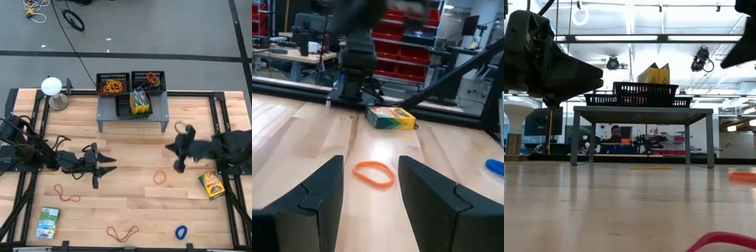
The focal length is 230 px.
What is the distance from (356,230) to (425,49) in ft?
13.280

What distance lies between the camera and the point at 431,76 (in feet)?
13.101

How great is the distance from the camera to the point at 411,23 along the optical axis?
30.3 cm

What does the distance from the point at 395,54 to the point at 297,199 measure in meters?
4.141

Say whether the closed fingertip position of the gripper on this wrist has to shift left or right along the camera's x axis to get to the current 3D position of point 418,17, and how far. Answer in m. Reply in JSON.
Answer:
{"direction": "right", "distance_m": 0.053}

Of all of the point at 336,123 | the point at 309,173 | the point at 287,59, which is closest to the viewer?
the point at 309,173

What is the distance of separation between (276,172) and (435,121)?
43.5 cm

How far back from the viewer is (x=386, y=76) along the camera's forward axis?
418.9cm

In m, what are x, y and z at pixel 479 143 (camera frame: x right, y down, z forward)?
(0.224, 0.040, 0.531)

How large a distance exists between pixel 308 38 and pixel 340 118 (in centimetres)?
156.0

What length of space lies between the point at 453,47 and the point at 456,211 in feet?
13.767

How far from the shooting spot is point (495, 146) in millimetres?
536

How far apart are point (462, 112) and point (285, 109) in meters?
0.479

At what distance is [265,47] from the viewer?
1.825 metres

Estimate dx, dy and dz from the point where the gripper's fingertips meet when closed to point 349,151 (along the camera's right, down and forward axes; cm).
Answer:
(-4.7, 2.4, 28.0)

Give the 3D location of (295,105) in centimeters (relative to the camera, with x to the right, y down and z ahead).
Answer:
(-20.7, -5.0, 54.7)

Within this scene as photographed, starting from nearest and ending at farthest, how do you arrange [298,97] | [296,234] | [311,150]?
[296,234]
[311,150]
[298,97]

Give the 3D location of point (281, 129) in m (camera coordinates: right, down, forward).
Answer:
(-0.185, 0.006, 0.418)

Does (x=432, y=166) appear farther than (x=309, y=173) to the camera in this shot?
Yes

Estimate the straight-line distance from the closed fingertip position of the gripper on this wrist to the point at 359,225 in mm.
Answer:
163

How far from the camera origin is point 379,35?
387.9cm

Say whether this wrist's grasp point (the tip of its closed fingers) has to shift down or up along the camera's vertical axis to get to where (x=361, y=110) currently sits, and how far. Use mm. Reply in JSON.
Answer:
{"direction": "up", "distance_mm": 61}

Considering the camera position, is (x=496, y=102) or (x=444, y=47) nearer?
(x=496, y=102)

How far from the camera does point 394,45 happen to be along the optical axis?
3.939m

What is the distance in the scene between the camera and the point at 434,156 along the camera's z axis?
435mm

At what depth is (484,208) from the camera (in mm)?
62

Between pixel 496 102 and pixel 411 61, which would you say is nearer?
pixel 496 102
